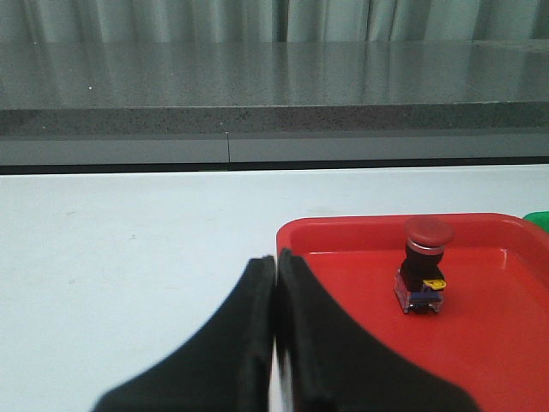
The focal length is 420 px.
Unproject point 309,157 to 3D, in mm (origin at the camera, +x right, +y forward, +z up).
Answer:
(51, 623, 46)

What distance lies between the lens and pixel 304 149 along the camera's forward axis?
616 mm

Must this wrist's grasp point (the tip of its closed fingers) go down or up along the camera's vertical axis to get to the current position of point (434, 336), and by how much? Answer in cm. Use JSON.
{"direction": "down", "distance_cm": 8.3}

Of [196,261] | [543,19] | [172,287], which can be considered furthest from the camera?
[543,19]

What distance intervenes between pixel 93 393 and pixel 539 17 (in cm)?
133.2

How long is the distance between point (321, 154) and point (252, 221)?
18.2 cm

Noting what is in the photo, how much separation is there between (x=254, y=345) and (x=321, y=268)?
352 mm

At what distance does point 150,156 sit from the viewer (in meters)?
0.612

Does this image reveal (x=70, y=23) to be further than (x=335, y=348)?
Yes

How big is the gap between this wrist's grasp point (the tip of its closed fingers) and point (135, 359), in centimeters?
24.8

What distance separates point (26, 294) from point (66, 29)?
2.869 feet

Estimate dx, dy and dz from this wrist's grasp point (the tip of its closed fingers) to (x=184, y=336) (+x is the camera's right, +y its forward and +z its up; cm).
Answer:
(-7.2, 22.4, -8.5)

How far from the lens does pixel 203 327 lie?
76 millimetres

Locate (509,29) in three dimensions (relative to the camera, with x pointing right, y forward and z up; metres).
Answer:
(0.632, 1.152, 0.429)

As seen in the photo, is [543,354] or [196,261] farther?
[196,261]

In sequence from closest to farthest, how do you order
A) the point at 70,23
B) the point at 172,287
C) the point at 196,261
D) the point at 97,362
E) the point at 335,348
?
the point at 335,348, the point at 97,362, the point at 172,287, the point at 196,261, the point at 70,23

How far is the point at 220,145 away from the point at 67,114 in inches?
8.10

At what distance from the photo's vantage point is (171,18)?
1.055 m

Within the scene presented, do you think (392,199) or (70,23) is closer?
(392,199)

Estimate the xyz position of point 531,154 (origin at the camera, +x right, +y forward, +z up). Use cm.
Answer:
(37.9, 63.2, 5.0)

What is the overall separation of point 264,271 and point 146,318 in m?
0.292

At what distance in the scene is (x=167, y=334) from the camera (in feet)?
1.123

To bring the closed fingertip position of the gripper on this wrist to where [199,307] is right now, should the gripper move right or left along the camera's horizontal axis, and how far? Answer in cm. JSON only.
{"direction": "left", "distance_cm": 6.5}

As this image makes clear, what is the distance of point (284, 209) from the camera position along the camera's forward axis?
52.3 cm

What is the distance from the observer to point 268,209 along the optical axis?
52.2 cm

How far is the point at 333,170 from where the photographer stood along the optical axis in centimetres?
62.3

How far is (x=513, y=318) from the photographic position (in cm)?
35.4
